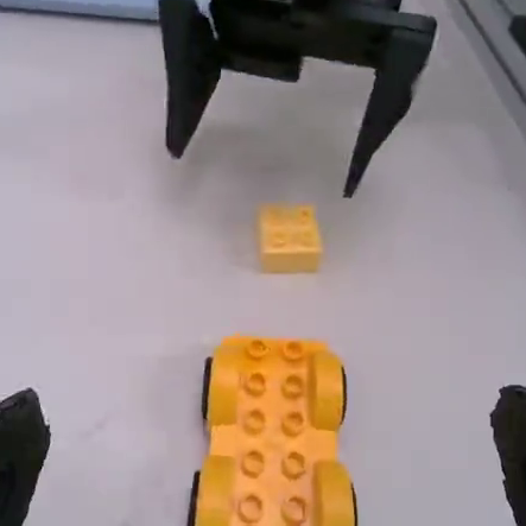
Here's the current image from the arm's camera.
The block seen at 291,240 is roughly 3.6 centimetres across.
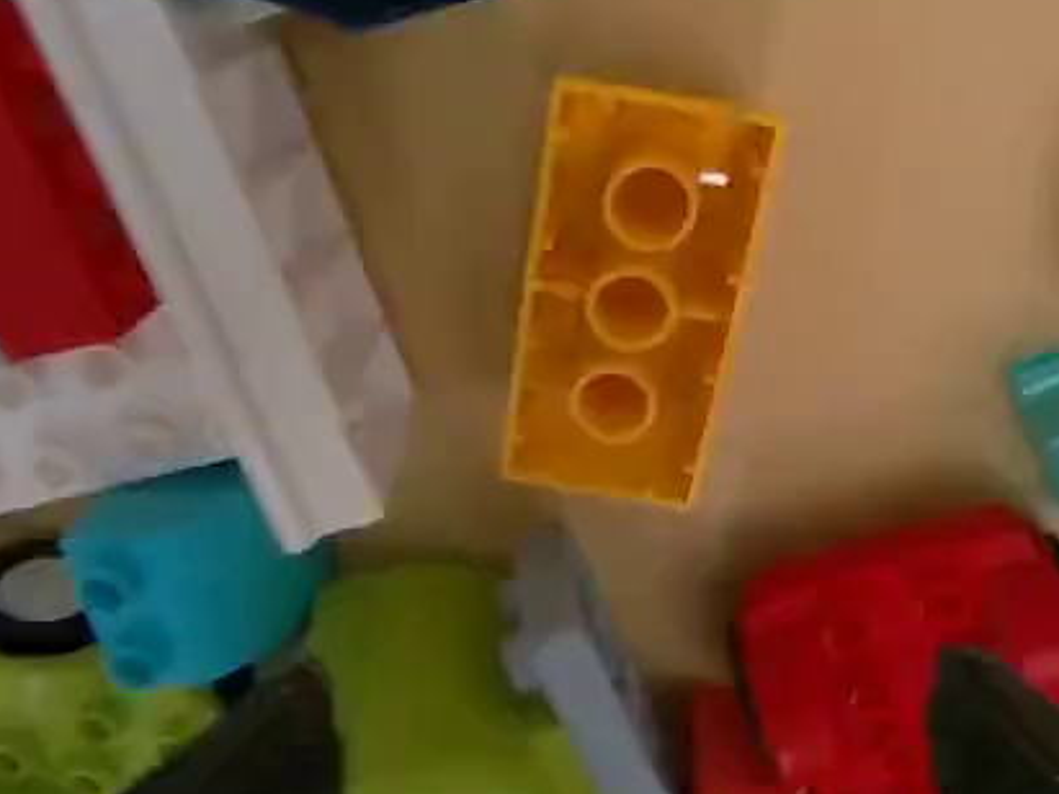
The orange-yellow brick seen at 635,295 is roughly 3.2 centimetres across.
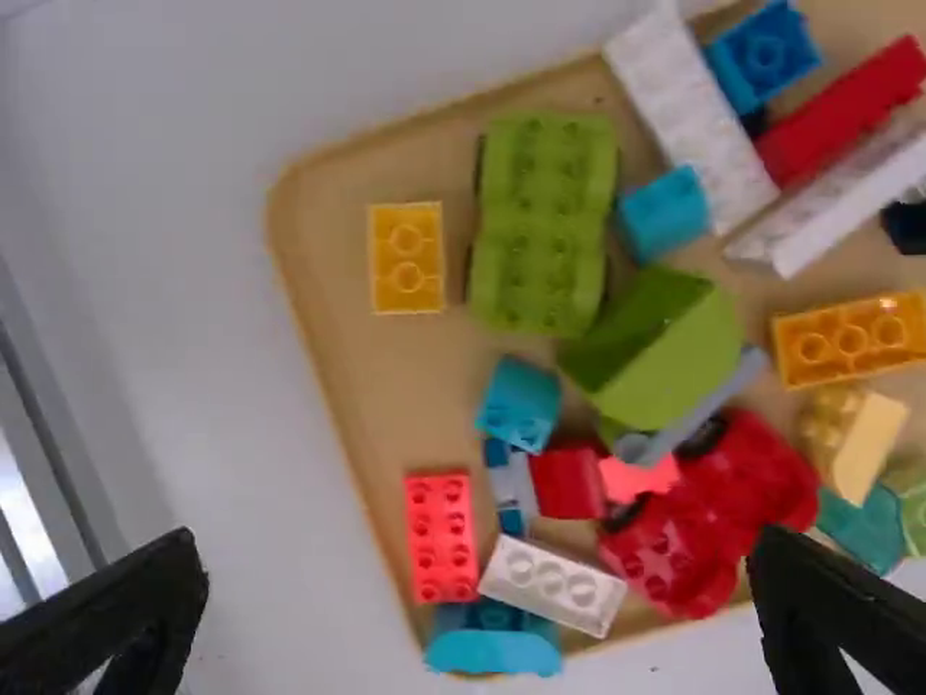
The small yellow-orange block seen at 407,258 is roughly 3.2 centimetres across.
